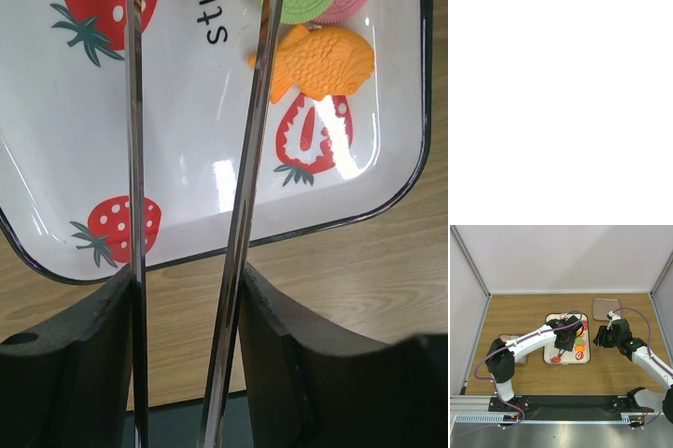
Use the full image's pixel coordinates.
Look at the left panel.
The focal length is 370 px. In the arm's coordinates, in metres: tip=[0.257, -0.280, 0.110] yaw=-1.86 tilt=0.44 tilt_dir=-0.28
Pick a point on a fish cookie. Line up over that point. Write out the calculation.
Fish cookie: pixel (324, 61)
Spot straight below the gripper: (189, 190)
Error right in the image ≈ 0.069 m
Error up in the image ≈ 0.077 m
Image right, in the arm's axes = (cos(yaw), sin(yaw)) = (cos(-1.86), sin(-1.86)) = (-0.285, -0.958)
Image up, in the arm's axes = (-sin(yaw), cos(yaw)) = (0.958, -0.285)
Move = error right * image right + error up * image up = 0.069 * (-0.285, -0.958) + 0.077 * (0.958, -0.285) = (0.054, -0.088) m
Target = tip + move = (0.257, -0.280) + (0.054, -0.088) = (0.311, -0.368) m
Distance to move = sqrt(0.054^2 + (-0.088)^2) = 0.103 m
Lined up to begin with (within 0.02 m)? 0.103 >= 0.02, so no
